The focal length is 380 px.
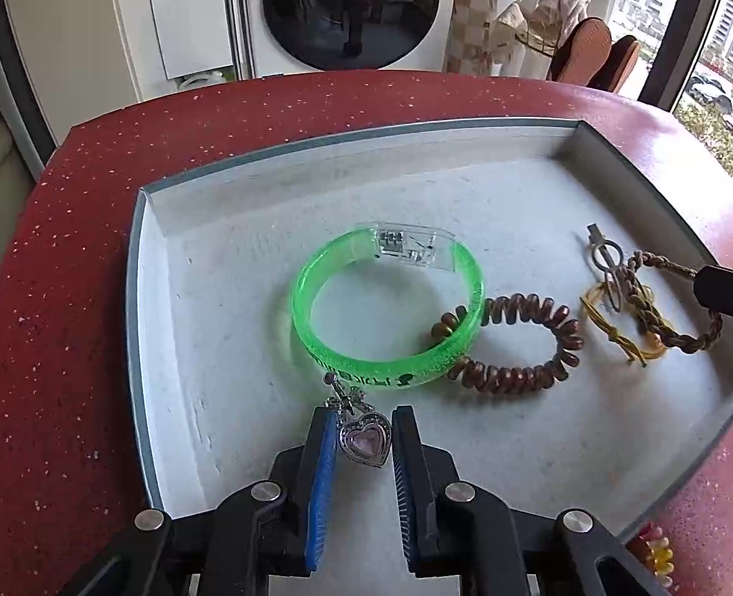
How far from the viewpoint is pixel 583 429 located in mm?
136

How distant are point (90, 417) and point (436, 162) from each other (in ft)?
0.750

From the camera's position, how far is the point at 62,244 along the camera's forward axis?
19.0cm

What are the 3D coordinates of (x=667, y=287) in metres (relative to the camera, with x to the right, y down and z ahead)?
(0.188, -0.010, 0.186)

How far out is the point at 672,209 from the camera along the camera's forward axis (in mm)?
182

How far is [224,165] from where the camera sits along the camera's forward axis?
0.565ft

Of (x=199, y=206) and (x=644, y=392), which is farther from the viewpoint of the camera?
(x=199, y=206)

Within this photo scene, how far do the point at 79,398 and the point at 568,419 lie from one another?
218mm

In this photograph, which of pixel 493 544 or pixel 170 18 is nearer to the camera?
pixel 493 544

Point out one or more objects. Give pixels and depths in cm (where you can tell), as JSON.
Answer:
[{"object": "heart pendant", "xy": [365, 440], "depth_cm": 12.5}, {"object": "bead bracelet", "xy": [656, 554]}, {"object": "brown coil hair tie", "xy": [510, 343]}, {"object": "grey tray", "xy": [155, 367], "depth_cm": 12.6}, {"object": "green bangle", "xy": [385, 311]}]

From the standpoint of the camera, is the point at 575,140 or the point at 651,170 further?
the point at 651,170

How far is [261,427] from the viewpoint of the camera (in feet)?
0.440

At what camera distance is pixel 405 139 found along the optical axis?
0.656 ft

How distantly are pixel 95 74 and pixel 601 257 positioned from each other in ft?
3.121

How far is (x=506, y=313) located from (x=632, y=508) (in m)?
0.105

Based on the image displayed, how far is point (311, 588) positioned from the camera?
102mm

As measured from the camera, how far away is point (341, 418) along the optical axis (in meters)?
0.130

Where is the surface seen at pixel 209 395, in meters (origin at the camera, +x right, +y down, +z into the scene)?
(-0.062, 0.038, 0.140)
